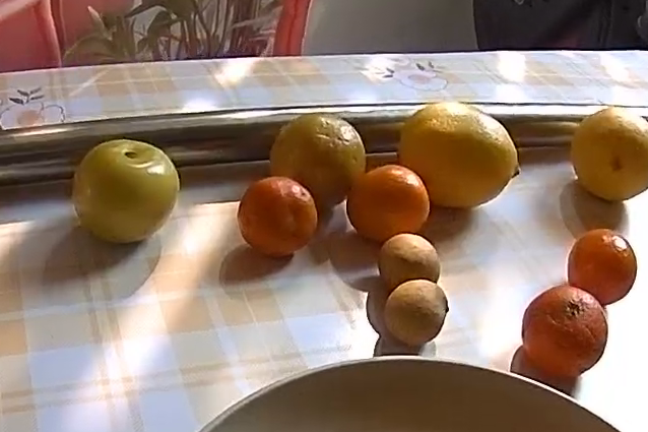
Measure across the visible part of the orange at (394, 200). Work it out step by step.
Physical span ≈ 3.9 cm
Edge pixels: (347, 214), (426, 191)
Span in pixels = √((426 - 347)² + (214 - 191)²) = 82 px
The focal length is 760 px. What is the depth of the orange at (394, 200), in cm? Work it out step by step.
Depth = focal length · physical span / span in pixels = 760 · 3.9 / 82 = 36.1 cm
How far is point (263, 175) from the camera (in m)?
0.39
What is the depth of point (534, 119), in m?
0.43
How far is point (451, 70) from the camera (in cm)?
53.0
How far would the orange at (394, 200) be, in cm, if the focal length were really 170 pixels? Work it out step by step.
Depth = focal length · physical span / span in pixels = 170 · 3.9 / 82 = 8.1 cm
